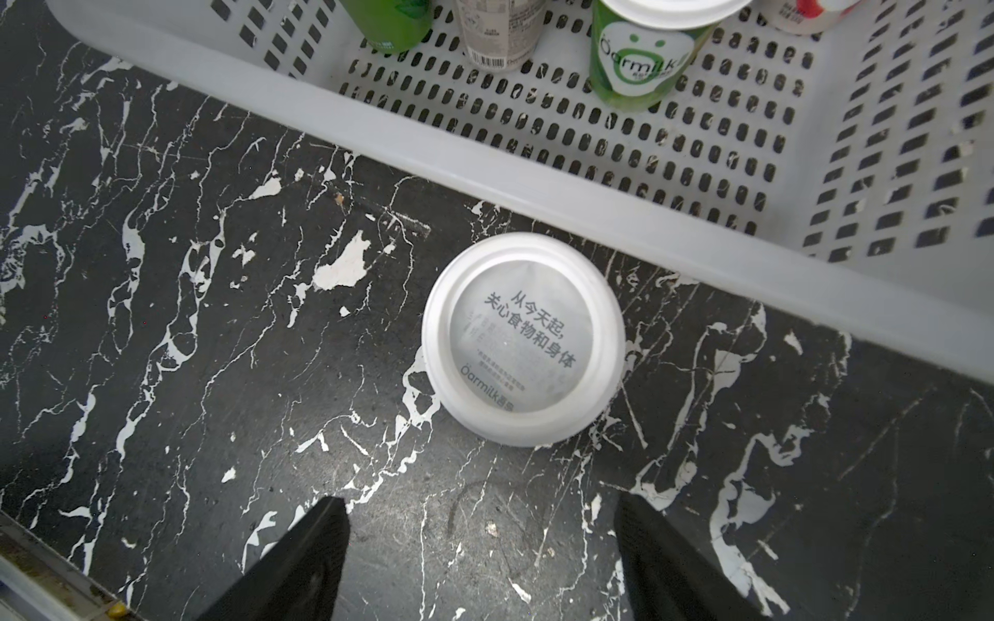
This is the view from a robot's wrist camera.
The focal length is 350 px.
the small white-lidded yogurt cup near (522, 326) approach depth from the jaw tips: 1.9 inches
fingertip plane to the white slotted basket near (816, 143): 5.2 inches
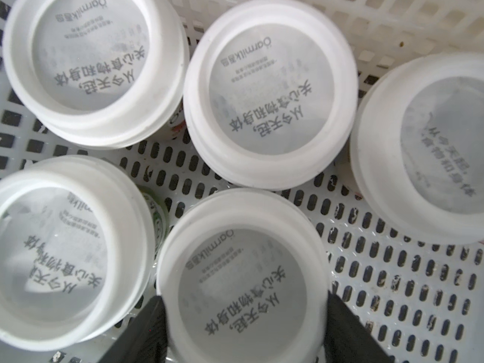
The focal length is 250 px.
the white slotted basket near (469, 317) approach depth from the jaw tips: 1.7 inches
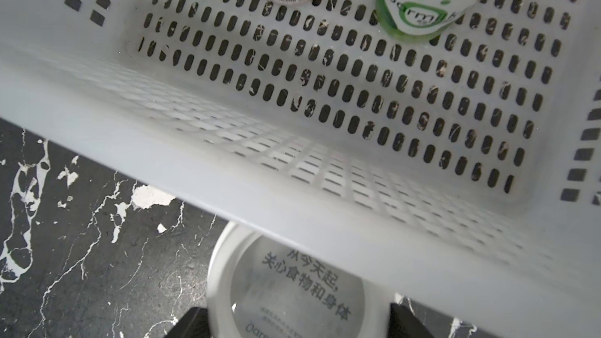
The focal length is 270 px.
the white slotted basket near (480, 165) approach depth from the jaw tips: 3.2 inches
